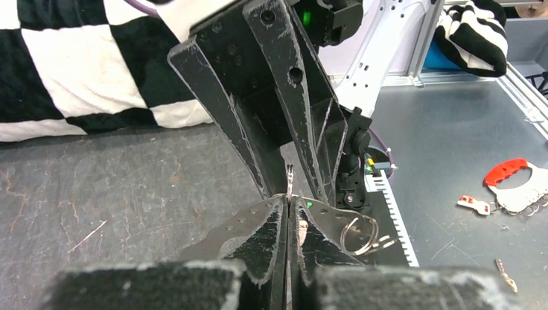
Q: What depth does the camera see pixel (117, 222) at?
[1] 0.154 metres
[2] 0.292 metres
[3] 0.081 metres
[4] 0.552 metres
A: [4] 0.552 metres
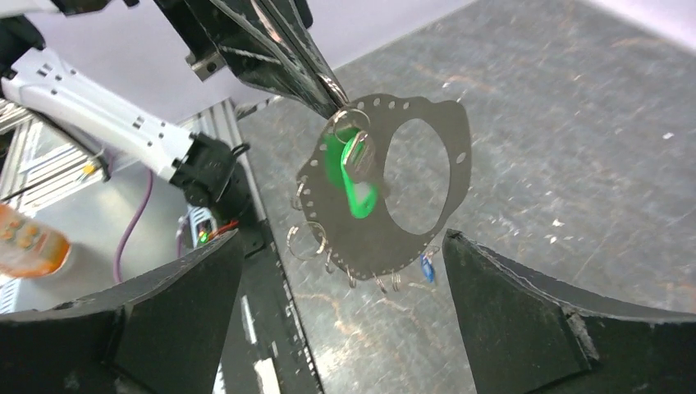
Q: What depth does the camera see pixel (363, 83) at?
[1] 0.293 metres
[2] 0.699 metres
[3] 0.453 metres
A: [2] 0.699 metres
